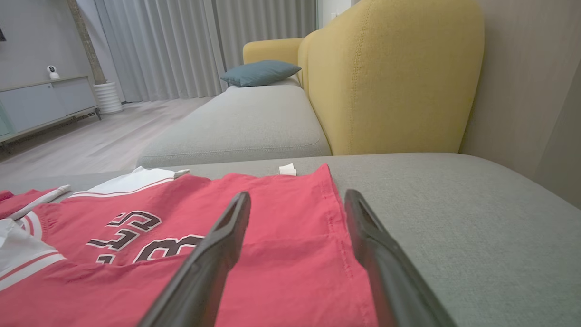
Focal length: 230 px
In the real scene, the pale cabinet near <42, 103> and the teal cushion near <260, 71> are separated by 204.1 centimeters, point to point.
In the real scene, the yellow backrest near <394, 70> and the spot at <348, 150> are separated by 20.5 centimeters, point to point.
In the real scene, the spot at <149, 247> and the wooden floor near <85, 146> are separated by 221.8 centimeters, point to point.
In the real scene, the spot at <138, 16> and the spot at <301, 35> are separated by 222.8 centimeters, point to point.
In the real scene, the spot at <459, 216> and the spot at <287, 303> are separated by 22.3 centimeters, point to point.
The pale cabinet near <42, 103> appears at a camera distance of 205.8 centimeters.
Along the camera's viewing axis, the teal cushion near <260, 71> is 167.4 centimeters out.
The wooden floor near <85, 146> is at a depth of 186.6 centimeters.
